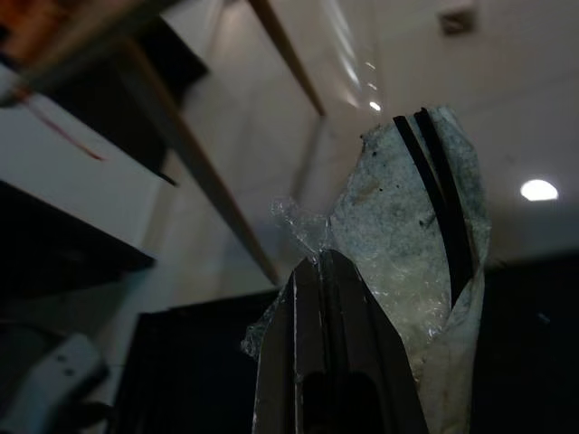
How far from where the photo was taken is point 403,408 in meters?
0.064

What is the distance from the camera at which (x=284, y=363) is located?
0.072 m

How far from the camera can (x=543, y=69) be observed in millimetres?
876

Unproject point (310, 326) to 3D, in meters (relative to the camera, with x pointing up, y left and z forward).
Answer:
(-0.024, -0.004, 0.078)

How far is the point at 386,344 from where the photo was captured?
2.95 inches

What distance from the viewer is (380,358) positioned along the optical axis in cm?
7.1

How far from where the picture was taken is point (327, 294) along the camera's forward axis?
87 millimetres

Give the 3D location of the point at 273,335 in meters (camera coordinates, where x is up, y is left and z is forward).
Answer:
(-0.027, 0.004, 0.079)

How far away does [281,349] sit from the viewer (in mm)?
75

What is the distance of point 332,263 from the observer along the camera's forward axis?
96 millimetres

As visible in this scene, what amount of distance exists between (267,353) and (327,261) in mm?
32

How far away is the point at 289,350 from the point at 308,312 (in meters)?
0.010

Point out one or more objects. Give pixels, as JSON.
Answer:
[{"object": "crumpled clear wrapper", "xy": [408, 235]}]
